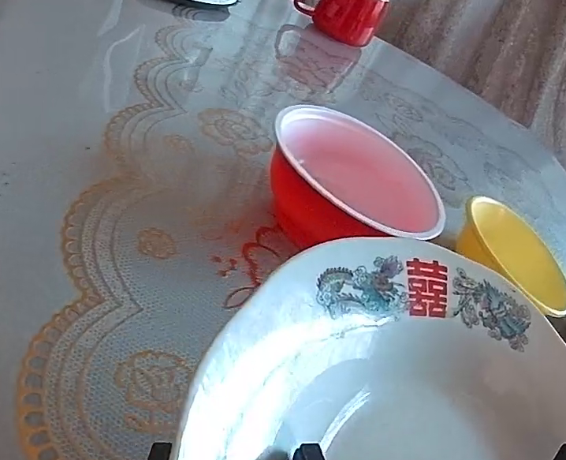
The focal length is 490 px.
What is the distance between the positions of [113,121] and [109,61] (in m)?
0.088

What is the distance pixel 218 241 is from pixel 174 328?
2.56 inches

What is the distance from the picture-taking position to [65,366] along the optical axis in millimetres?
172

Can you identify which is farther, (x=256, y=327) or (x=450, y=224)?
(x=450, y=224)

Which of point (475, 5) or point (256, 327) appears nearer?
point (256, 327)

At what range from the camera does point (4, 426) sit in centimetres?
14.3

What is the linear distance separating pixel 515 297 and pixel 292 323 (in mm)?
103

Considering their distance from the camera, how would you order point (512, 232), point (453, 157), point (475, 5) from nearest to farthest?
point (512, 232), point (453, 157), point (475, 5)

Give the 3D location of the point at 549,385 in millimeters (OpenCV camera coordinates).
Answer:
(112, 58, 171)

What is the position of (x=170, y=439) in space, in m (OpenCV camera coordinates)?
(-0.043, 0.080, 0.170)

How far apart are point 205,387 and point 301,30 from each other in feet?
1.964

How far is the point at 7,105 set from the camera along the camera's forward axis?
267 mm

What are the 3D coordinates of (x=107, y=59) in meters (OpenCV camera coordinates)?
(-0.134, -0.142, 0.355)

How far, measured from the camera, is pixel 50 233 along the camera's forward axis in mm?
214

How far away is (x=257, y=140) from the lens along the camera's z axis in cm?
35.5

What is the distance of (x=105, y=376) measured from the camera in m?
0.177

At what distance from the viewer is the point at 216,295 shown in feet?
0.762

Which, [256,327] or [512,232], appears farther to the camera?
[512,232]

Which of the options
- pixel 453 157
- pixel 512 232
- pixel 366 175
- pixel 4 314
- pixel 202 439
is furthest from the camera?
pixel 453 157

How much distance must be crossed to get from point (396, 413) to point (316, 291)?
0.054 m

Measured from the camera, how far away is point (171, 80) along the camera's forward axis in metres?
0.368

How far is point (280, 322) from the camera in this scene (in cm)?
12.6
